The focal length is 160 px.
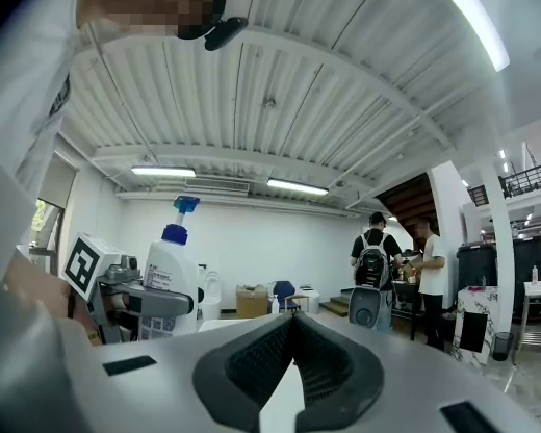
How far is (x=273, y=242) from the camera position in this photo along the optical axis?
3.751m

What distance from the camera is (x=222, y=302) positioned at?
3.194 metres

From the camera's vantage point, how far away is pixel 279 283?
2.885 metres

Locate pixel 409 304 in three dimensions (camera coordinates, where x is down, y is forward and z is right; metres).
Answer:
(1.408, 1.717, 2.234)

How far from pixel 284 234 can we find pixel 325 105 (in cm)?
289.3

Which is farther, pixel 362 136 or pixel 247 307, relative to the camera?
pixel 247 307

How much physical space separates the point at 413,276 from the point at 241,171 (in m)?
3.344

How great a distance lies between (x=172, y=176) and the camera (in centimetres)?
322.3

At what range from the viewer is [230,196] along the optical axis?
3.452m

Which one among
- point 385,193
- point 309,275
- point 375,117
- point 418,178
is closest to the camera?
point 375,117

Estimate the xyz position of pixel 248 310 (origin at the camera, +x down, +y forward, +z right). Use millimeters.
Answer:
(1678, 2551, -445)

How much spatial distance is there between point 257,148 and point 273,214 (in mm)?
1857

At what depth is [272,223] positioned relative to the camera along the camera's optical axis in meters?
3.866

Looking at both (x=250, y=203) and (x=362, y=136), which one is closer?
(x=362, y=136)

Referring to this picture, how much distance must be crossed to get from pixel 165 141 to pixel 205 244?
220.1 centimetres

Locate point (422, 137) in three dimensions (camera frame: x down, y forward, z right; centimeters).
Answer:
(-121.0, 152.6, 210.0)

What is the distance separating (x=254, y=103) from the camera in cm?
161.7

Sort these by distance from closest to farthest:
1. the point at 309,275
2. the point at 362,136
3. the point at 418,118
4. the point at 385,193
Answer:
the point at 418,118 < the point at 362,136 < the point at 385,193 < the point at 309,275

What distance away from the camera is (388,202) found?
315.7 cm

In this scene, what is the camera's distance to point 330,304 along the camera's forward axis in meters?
3.311

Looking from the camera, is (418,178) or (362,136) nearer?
(362,136)

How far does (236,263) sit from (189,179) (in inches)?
79.78

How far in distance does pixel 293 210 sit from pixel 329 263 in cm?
171.7
